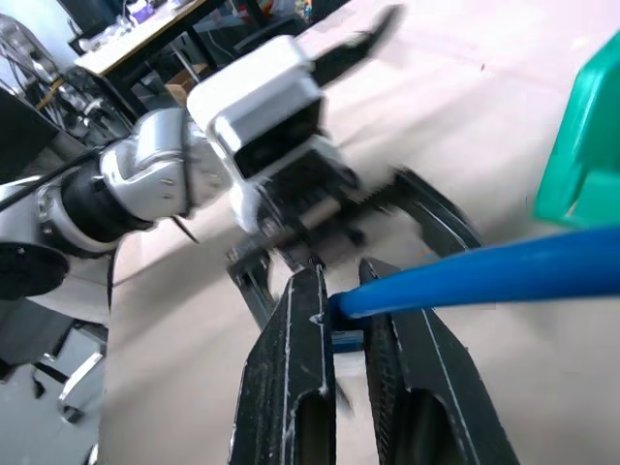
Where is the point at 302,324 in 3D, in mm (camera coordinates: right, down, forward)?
(0, 17, 69)

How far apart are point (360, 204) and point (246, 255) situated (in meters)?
0.06

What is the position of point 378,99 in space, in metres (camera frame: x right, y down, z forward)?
(0.069, -0.125, 0.357)

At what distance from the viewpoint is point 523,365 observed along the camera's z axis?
156 millimetres

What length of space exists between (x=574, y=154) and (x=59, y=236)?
294 millimetres

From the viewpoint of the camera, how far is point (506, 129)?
253 millimetres

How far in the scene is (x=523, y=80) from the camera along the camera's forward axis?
0.28 meters

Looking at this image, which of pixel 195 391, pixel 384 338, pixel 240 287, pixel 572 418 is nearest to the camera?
pixel 384 338

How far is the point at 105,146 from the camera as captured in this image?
0.26 metres

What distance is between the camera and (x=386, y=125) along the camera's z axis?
32.3 cm

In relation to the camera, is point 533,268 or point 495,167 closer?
point 533,268

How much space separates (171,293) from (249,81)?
0.721ft

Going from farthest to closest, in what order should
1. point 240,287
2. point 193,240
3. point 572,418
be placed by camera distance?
1. point 193,240
2. point 240,287
3. point 572,418

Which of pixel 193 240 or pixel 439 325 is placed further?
pixel 193 240

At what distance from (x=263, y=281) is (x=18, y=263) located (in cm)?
19.3

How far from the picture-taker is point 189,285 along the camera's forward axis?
0.31m

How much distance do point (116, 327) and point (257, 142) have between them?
246 mm

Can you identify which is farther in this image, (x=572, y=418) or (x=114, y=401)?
(x=114, y=401)

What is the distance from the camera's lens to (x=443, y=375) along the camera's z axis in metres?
0.06

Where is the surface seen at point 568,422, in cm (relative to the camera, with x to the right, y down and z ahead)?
(9.7, 7.0, 13.9)

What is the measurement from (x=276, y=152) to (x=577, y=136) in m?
0.12

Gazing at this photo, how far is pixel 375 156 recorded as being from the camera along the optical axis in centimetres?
30.1

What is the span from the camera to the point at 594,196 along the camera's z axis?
152 millimetres
